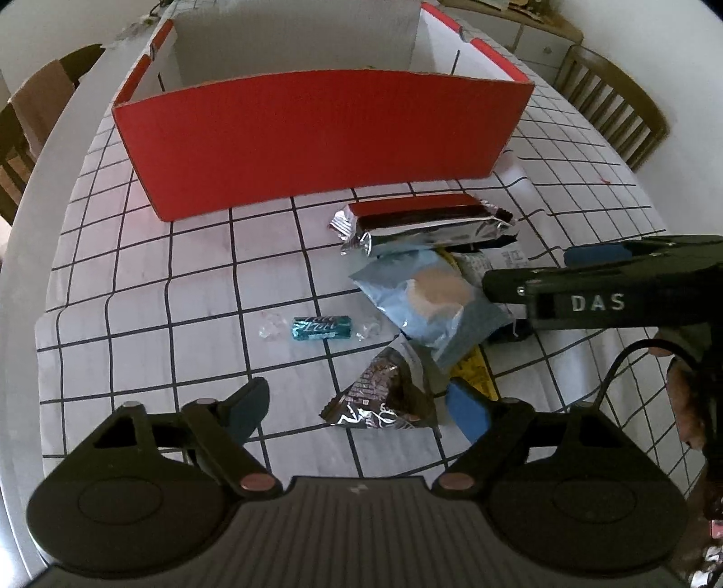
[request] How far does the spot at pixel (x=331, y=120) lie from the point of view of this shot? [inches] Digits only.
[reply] 7.2
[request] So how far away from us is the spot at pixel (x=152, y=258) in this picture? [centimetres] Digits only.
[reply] 20.8
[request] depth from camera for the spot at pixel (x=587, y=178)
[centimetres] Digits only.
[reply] 31.2
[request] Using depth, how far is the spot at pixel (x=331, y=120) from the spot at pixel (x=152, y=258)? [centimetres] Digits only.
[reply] 15.4
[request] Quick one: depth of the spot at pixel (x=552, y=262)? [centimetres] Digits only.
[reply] 24.3
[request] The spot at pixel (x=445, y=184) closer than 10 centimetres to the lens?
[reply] no
